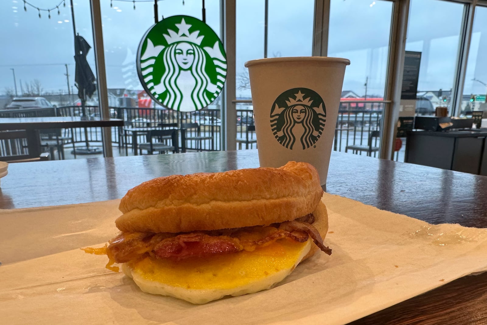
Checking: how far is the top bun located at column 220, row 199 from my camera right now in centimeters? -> ~20.7 centimetres
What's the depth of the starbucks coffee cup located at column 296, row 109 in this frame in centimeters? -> ~33.0 centimetres
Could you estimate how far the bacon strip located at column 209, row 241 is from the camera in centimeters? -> ~21.1 centimetres
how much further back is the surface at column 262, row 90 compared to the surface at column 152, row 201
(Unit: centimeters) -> ~13.3 centimetres
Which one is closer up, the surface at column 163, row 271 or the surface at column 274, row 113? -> the surface at column 163, row 271
